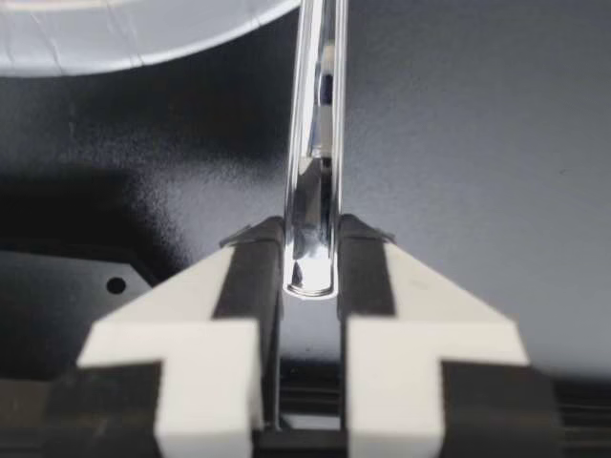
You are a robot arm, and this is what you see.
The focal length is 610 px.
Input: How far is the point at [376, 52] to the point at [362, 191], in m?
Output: 0.043 metres
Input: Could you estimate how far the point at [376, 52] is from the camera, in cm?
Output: 17.3 centimetres
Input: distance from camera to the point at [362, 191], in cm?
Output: 19.2 centimetres
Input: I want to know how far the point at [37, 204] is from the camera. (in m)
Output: 0.174 metres
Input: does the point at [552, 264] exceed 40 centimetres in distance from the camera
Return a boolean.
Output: false
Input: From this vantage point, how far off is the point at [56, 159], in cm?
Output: 17.0 centimetres
